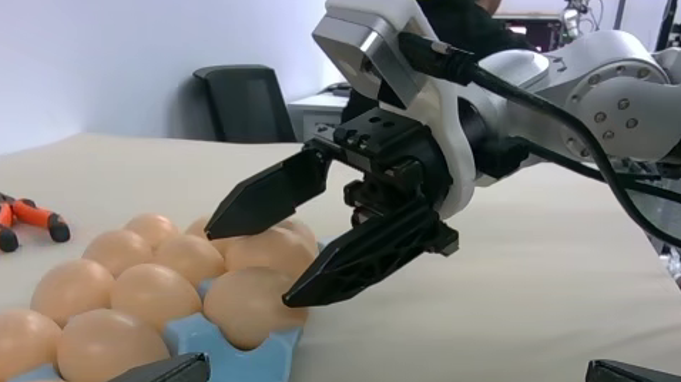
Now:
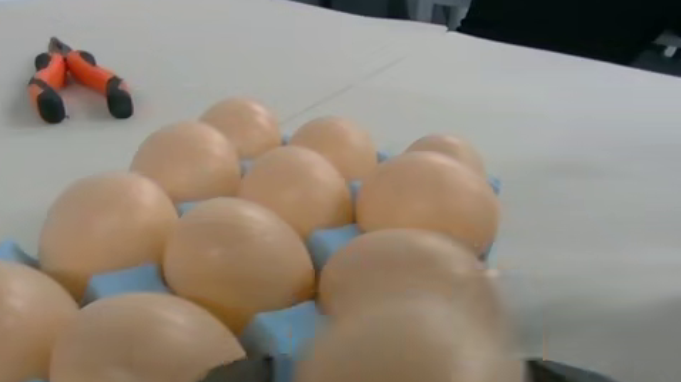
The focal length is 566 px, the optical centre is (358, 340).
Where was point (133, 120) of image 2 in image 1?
[71, 241]
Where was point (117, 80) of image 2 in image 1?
[55, 215]
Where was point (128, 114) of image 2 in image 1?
[67, 238]
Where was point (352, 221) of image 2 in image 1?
[224, 272]
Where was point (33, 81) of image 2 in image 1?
out of view
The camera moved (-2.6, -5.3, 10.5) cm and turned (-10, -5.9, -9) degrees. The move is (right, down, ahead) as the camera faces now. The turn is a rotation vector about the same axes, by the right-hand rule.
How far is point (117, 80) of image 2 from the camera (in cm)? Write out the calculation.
Same point in image 1: (55, 215)
Lens distortion: small
Without the rotation = (55, 215) rotated by (10, 5.9, 9) degrees = (141, 72)
Parallax in x = 141 - 117 = 24 px
Pixels from centre = 141 - 358 = -217 px
Depth = (focal length * move right - pixels from centre * move ahead) / parallax = (566 * (-2.6) - (-217) * 10.5) / 24 = (-1471.6 - (-2278.5)) / 24 = 806.9 / 24 = 33.6 cm
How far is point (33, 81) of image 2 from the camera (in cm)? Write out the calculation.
Same point in image 1: out of view, so can't triangulate
Depth: about 32.5 cm
